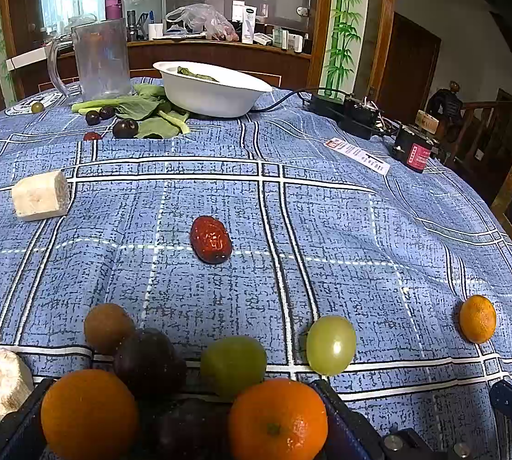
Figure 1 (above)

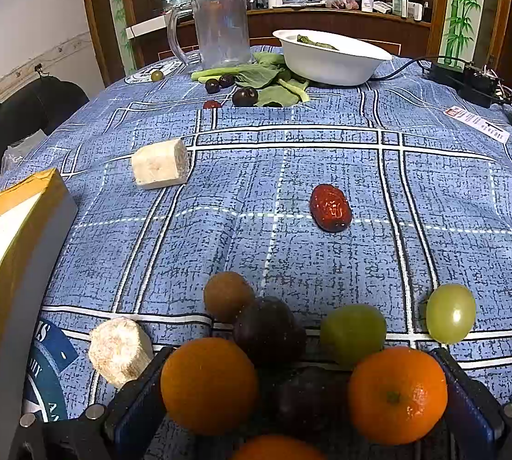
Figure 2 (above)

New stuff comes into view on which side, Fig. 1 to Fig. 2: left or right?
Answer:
Left.
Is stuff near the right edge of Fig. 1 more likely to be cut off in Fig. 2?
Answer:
Yes.
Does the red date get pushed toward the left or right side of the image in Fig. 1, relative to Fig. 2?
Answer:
Left.
